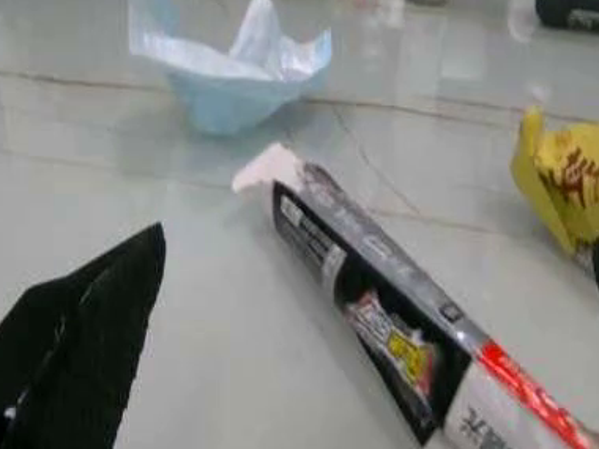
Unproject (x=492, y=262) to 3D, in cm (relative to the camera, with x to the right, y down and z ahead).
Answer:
(9.5, 1.4, 24.7)

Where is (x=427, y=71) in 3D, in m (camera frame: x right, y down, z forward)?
(0.112, -0.099, 0.440)

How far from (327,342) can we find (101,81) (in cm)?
28.5

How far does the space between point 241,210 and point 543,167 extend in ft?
0.505

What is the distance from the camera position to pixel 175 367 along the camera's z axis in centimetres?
19.6

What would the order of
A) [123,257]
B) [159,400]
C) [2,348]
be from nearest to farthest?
[2,348]
[123,257]
[159,400]

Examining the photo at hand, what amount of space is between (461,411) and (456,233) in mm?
120

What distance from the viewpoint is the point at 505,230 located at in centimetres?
26.5

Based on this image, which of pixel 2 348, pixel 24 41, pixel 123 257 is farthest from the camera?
pixel 24 41

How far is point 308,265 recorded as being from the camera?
0.727ft

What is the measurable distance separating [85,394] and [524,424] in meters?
0.116

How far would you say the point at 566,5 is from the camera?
1.778 ft

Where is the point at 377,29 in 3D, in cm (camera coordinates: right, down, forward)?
(8.1, -15.1, 52.5)

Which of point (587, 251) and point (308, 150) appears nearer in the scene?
point (587, 251)

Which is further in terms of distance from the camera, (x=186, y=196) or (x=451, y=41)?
(x=451, y=41)

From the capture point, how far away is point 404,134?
1.140 ft

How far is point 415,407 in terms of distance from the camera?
16.8cm

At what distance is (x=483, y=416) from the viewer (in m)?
0.149

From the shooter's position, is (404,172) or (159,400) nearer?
(159,400)

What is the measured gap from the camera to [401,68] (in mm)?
442

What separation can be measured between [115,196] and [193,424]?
0.140m

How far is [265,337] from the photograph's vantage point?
0.682ft

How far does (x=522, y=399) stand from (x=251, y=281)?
12.5 cm
